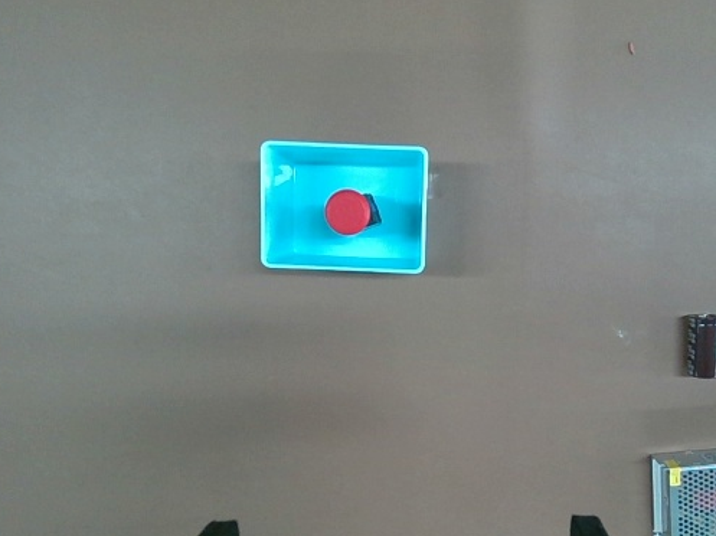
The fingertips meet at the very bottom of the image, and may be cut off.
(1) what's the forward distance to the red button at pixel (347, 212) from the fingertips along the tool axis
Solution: about 12.7 inches
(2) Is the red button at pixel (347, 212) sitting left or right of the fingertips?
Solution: left
